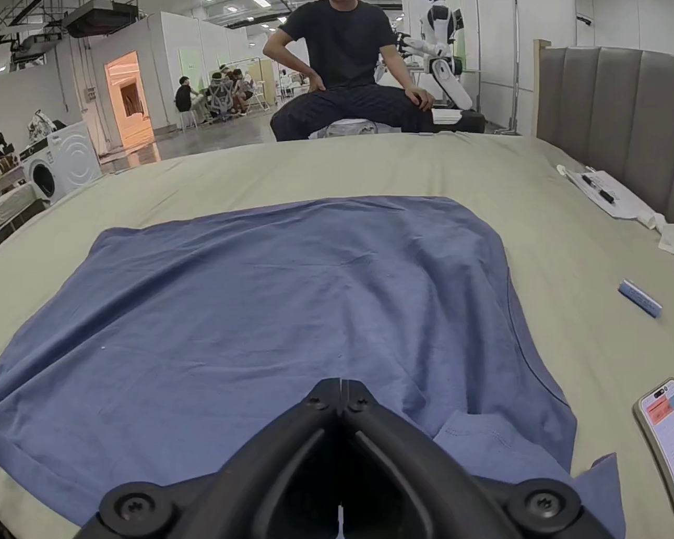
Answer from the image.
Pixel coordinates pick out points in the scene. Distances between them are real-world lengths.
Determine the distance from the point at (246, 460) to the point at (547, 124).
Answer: Close to 115.8 centimetres.
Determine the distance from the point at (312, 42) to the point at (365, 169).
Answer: Close to 100.2 centimetres.
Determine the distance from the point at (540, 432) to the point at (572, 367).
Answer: Close to 8.4 centimetres.
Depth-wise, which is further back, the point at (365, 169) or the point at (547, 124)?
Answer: The point at (547, 124), it's more distant.
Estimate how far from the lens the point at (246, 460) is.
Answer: 6.2 centimetres.
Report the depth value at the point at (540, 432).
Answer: Around 15.3 centimetres.
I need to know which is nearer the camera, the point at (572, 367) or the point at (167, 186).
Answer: Looks like the point at (572, 367).
